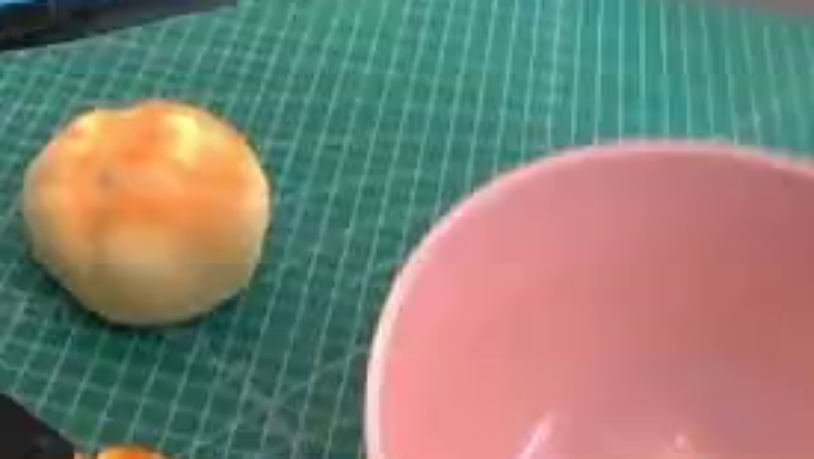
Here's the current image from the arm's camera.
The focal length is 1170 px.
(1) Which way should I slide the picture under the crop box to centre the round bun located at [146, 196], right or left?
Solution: right
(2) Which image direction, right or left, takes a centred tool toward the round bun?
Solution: left
